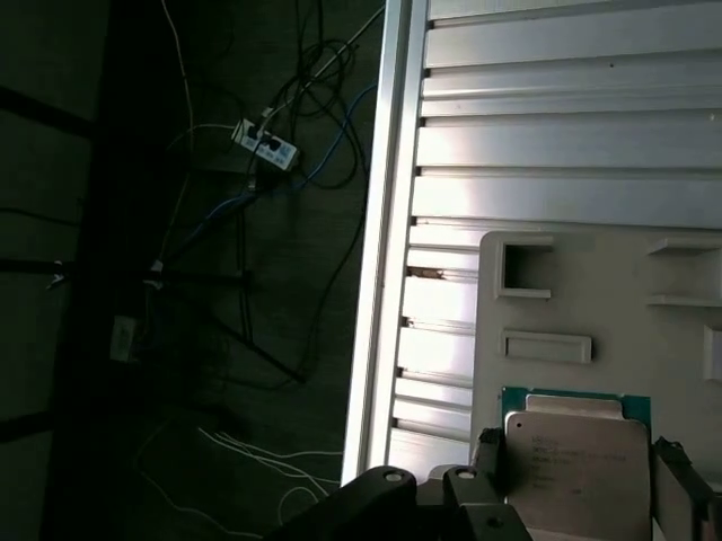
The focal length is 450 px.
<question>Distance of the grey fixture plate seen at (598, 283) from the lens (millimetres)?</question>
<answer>269 mm</answer>
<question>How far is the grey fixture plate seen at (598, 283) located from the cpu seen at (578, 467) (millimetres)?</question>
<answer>156 mm</answer>
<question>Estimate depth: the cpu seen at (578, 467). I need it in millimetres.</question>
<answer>144 mm</answer>
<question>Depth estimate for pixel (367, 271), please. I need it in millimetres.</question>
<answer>343 mm</answer>
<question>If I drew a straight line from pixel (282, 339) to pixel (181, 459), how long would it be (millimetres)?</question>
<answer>477 mm</answer>
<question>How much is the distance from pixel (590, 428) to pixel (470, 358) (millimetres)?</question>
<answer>176 mm</answer>
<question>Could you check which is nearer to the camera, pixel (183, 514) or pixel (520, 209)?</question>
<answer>Pixel (520, 209)</answer>
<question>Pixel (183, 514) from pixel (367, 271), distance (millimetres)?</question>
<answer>1245 mm</answer>
